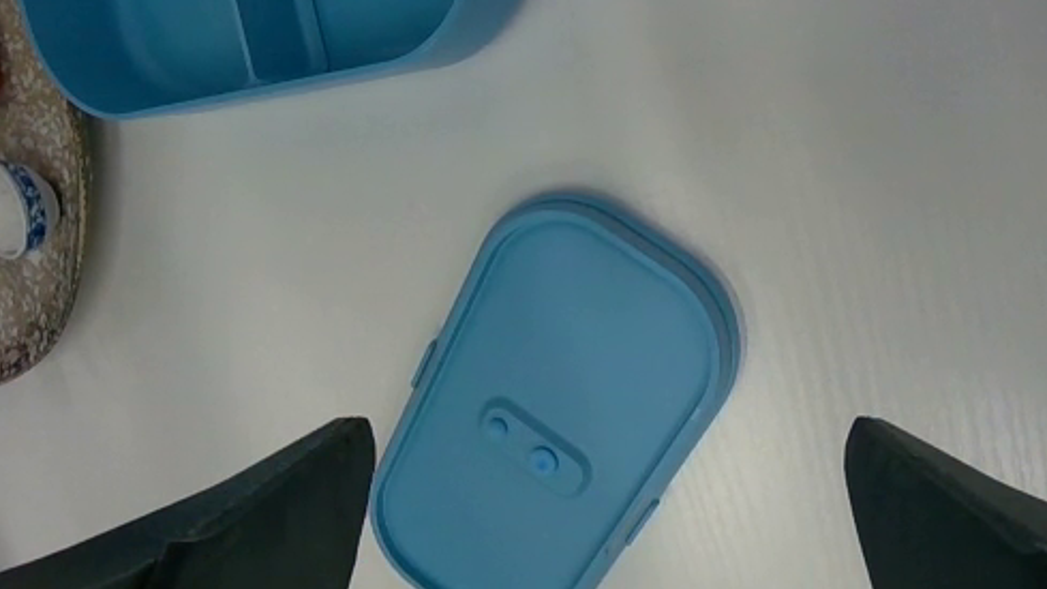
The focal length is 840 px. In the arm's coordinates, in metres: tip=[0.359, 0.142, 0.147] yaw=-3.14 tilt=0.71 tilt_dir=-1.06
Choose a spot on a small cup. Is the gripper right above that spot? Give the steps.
Small cup: at (35, 200)
Going straight down, the gripper lands at: (773, 285)
Gap right in the image: about -0.304 m
Gap up in the image: about 0.019 m
Image right, in the arm's axes = (cos(yaw), sin(yaw)) = (cos(-3.14), sin(-3.14)) = (-1.000, -0.002)
Image up, in the arm's axes = (-sin(yaw), cos(yaw)) = (0.002, -1.000)
Move = gap right * image right + gap up * image up = -0.304 * (-1.000, -0.002) + 0.019 * (0.002, -1.000) = (0.304, -0.018) m
Target = tip + move = (0.359, 0.142) + (0.304, -0.018) = (0.663, 0.124) m
Distance to move = sqrt(0.304^2 + (-0.018)^2) = 0.305 m
Lined up (within 0.02 m)? 0.305 >= 0.02, so no
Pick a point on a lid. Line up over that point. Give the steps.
Lid: at (577, 371)
Going straight down, the gripper lands at: (773, 285)
Gap right in the image: about -0.066 m
Gap up in the image: about -0.035 m
Image right, in the arm's axes = (cos(yaw), sin(yaw)) = (cos(-3.14), sin(-3.14)) = (-1.000, -0.002)
Image up, in the arm's axes = (-sin(yaw), cos(yaw)) = (0.002, -1.000)
Move = gap right * image right + gap up * image up = -0.066 * (-1.000, -0.002) + (-0.035) * (0.002, -1.000) = (0.066, 0.035) m
Target = tip + move = (0.359, 0.142) + (0.066, 0.035) = (0.425, 0.177) m
Distance to move = sqrt(0.066^2 + 0.035^2) = 0.075 m
Lined up already (within 0.02 m)? 0.075 >= 0.02, so no
